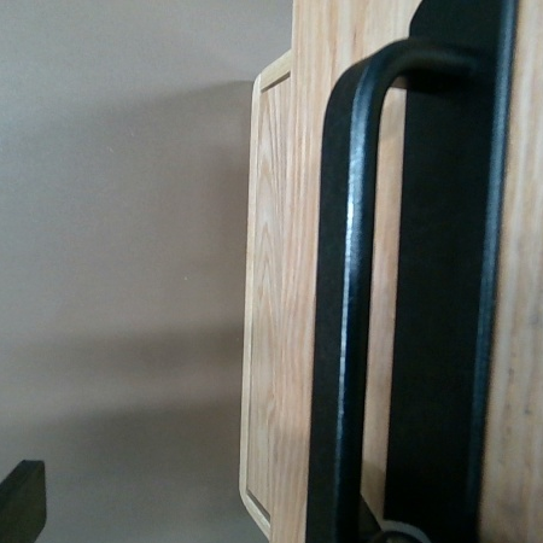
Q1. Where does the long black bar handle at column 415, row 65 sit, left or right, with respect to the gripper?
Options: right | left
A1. right

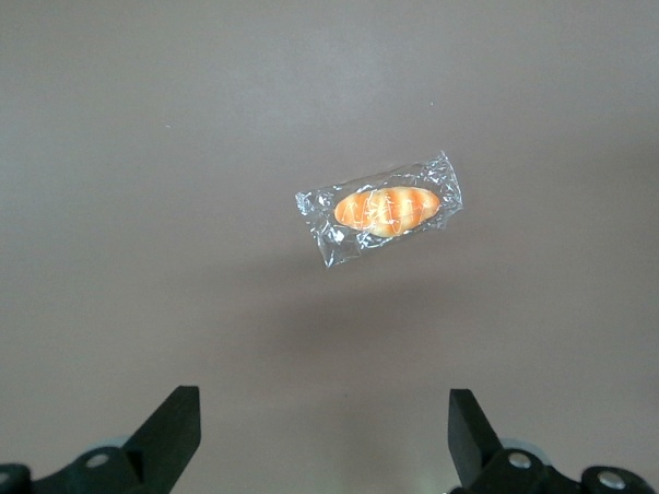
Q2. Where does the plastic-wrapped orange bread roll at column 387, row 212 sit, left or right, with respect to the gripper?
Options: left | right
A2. right

